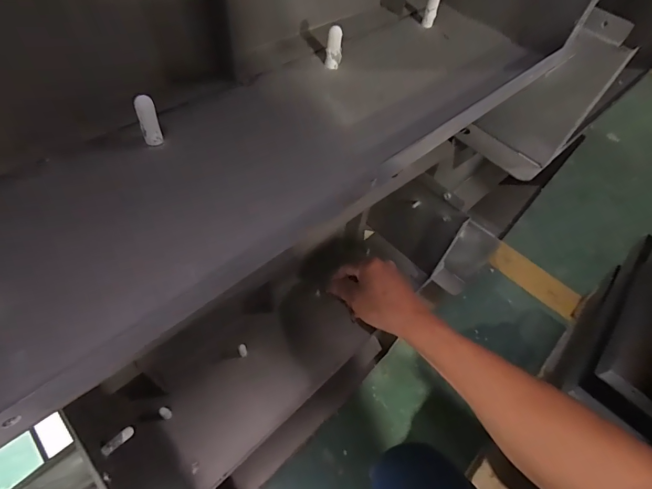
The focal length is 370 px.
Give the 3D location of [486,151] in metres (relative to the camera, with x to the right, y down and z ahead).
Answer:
(0.196, -0.114, 0.457)

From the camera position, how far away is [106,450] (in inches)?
11.18

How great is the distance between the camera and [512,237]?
128.5 centimetres

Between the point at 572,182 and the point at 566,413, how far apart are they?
3.629ft

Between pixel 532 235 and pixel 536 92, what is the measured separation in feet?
3.22

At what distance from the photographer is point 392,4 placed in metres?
0.28

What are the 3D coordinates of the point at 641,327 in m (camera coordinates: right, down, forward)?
(0.421, 0.110, 0.498)

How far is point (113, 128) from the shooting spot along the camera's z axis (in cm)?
18.8

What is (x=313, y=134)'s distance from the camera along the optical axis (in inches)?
7.75

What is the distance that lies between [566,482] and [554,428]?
0.04 metres

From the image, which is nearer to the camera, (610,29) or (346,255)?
(610,29)

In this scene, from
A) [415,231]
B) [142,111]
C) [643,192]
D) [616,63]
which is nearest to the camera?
[142,111]

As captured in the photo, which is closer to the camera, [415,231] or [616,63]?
[616,63]

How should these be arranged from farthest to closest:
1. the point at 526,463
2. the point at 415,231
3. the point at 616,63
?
the point at 415,231
the point at 616,63
the point at 526,463

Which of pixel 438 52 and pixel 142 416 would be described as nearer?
pixel 438 52

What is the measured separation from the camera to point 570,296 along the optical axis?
3.444 ft

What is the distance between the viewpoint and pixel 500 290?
1035mm

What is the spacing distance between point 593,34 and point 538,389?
324 millimetres

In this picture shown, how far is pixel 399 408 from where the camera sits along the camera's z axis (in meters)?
0.83

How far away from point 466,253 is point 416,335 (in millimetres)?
371

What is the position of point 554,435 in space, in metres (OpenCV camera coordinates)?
(0.183, 0.153, 0.299)

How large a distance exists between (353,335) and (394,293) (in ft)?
0.30

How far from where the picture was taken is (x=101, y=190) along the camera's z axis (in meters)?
0.18
